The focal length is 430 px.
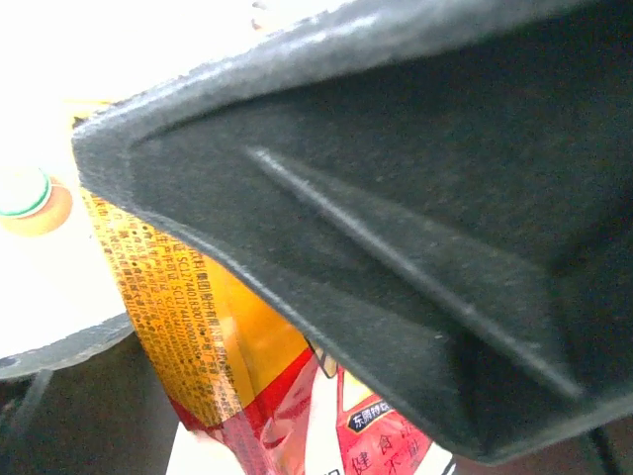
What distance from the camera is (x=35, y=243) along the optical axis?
0.322 m

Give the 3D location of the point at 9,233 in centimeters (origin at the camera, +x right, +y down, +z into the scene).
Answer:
(-22.9, -0.3, 32.5)

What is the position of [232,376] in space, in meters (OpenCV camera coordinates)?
(-0.017, 0.028, 0.087)

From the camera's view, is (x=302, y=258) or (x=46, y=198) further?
(x=46, y=198)

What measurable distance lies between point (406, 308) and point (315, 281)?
14 millimetres

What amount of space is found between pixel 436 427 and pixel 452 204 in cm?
3.5

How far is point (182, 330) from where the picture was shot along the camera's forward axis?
0.086 meters

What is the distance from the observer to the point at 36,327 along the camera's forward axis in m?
0.312

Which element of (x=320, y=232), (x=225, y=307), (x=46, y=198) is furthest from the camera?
(x=46, y=198)

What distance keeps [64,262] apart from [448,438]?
1.138 ft

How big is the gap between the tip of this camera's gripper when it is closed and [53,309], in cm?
25.9

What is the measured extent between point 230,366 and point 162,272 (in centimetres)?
2.3

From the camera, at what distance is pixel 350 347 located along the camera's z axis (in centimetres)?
6.3

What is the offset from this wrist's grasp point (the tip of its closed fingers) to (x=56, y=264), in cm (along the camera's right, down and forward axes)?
(-19.8, 0.2, 18.3)

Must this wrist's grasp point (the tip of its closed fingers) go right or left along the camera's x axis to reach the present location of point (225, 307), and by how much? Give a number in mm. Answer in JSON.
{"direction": "left", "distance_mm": 18}

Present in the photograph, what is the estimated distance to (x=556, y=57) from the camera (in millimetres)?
37

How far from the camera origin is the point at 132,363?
0.079 m

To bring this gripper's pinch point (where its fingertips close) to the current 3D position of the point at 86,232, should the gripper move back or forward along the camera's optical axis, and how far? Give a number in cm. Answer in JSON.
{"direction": "forward", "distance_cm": 19.6}

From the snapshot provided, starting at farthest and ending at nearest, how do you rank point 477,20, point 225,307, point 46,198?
point 46,198 > point 225,307 > point 477,20

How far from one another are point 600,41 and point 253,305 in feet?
0.225

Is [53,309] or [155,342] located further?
[53,309]

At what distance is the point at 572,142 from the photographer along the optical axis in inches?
1.60

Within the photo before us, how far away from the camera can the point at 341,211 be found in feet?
0.168

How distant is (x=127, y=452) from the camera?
7.2cm

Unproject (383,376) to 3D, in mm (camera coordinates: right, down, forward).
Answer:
(10, 21, 62)

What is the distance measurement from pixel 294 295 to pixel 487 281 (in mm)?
28

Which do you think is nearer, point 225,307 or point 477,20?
point 477,20
